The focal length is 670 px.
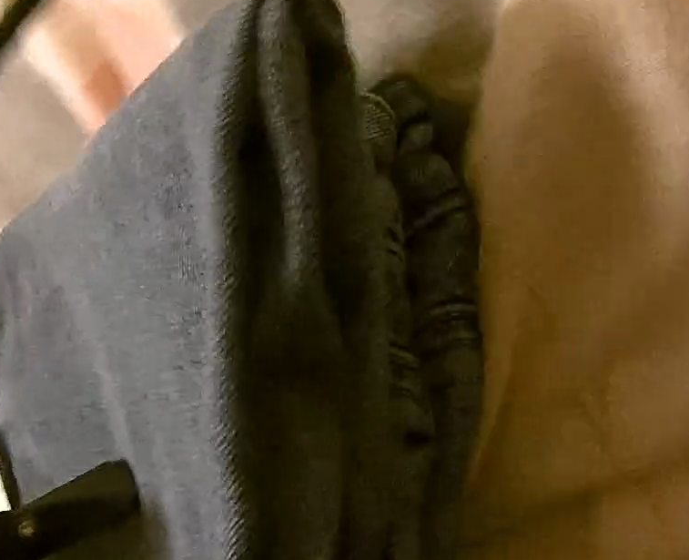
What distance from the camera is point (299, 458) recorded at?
0.091 metres

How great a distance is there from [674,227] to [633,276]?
1.2cm

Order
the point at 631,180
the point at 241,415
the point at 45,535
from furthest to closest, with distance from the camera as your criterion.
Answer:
the point at 45,535 → the point at 631,180 → the point at 241,415

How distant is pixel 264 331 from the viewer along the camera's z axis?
9.2 cm

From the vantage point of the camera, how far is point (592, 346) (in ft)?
0.407

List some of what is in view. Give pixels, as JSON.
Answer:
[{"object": "cloth", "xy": [176, 300]}]

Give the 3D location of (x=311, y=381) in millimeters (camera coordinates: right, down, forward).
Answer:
(-5, 14, 95)

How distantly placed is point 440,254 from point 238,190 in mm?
51

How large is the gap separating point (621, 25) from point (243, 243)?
0.271ft

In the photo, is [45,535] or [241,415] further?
[45,535]

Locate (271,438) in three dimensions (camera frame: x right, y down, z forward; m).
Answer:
(-0.010, 0.021, 0.091)

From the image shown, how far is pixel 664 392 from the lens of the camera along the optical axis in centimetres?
11.4

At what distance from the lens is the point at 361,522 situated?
94 millimetres

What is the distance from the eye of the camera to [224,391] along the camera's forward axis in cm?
9.0

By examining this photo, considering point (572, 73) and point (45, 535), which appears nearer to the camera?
point (572, 73)

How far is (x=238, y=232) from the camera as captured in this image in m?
0.092

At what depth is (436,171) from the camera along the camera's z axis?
0.136 metres

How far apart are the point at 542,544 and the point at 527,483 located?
1.4 cm
